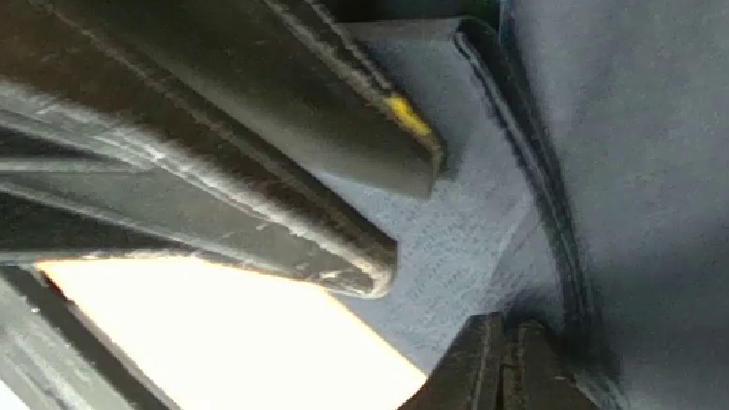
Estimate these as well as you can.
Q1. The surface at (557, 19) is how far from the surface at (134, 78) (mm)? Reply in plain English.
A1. In the real scene, the surface at (134, 78) and the surface at (557, 19) are separated by 51 mm, point to point.

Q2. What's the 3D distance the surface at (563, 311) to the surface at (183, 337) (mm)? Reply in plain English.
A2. The Euclidean distance from the surface at (563, 311) to the surface at (183, 337) measures 164 mm.

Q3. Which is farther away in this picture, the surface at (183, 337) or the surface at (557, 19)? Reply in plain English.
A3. Of the surface at (183, 337) and the surface at (557, 19), the one sitting further away is the surface at (183, 337).

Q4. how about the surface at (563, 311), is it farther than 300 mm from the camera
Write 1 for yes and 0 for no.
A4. 0

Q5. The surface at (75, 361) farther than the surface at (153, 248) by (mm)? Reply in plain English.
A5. Depth-wise, the surface at (75, 361) exceeds the surface at (153, 248) by 245 mm.

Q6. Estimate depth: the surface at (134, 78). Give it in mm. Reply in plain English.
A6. From the lens, the surface at (134, 78) is about 98 mm away.

